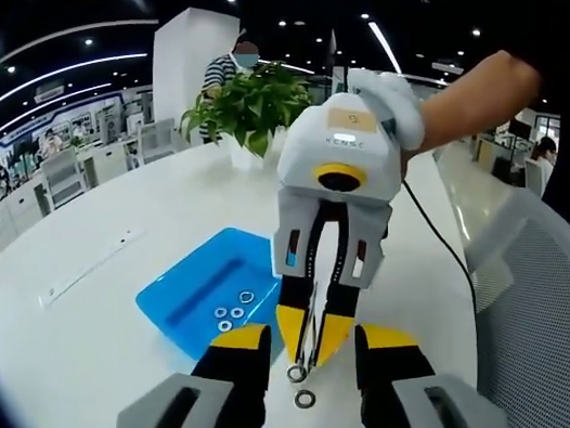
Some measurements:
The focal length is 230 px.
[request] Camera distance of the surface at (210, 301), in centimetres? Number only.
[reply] 26
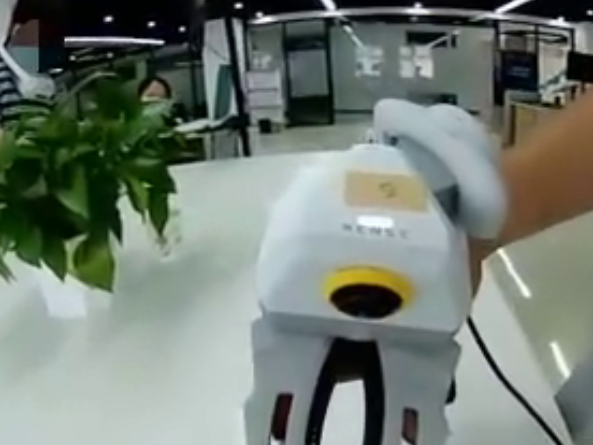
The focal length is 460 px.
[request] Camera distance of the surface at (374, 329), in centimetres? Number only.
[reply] 16
